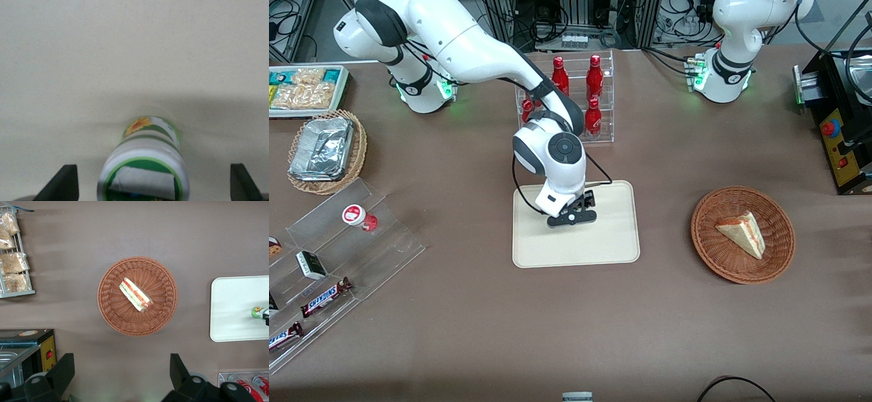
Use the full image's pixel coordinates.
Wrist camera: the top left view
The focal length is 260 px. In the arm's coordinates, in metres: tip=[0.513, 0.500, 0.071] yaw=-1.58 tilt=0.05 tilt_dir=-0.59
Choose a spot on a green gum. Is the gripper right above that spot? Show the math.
Green gum: pixel (146, 183)
Going straight down, the gripper lands at: (155, 165)
Offset right in the image: about -0.005 m
Offset up in the image: about -0.006 m
Image right, in the arm's axes = (cos(yaw), sin(yaw)) = (cos(-1.58), sin(-1.58)) = (-0.009, -1.000)
Image up, in the arm's axes = (-sin(yaw), cos(yaw)) = (1.000, -0.009)
Move = offset right * image right + offset up * image up = -0.005 * (-0.009, -1.000) + (-0.006) * (1.000, -0.009) = (-0.006, 0.005) m
Goal = tip + move = (0.513, 0.500) + (-0.006, 0.005) = (0.507, 0.505) m
Length of the move = sqrt((-0.006)^2 + 0.005^2) = 0.008 m
Lined up (within 0.02 m)? 0.008 < 0.02, so yes
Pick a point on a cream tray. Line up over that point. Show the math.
Cream tray: pixel (155, 17)
Going straight down, the gripper lands at: (155, 165)
Offset right in the image: about -0.001 m
Offset up in the image: about 0.099 m
Image right, in the arm's axes = (cos(yaw), sin(yaw)) = (cos(-1.58), sin(-1.58)) = (-0.009, -1.000)
Image up, in the arm's axes = (-sin(yaw), cos(yaw)) = (1.000, -0.009)
Move = offset right * image right + offset up * image up = -0.001 * (-0.009, -1.000) + 0.099 * (1.000, -0.009) = (0.099, 0.000) m
Goal = tip + move = (0.513, 0.500) + (0.099, 0.000) = (0.612, 0.500) m
Length of the move = sqrt(0.099^2 + 0.000^2) = 0.099 m
Lined up before the move (within 0.02 m)? 0.099 >= 0.02, so no
